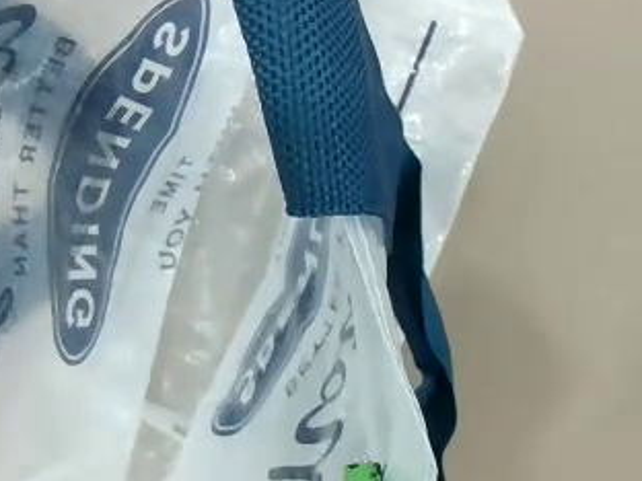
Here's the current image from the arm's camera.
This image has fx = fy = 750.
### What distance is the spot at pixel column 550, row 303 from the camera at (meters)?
0.345

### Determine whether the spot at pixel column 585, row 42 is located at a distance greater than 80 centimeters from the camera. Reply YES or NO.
NO

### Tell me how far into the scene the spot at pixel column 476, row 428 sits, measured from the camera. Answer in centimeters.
34.5

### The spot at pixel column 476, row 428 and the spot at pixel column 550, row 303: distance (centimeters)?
7.1

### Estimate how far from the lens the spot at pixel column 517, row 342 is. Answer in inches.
13.6

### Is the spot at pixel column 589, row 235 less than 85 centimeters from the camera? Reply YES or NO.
YES

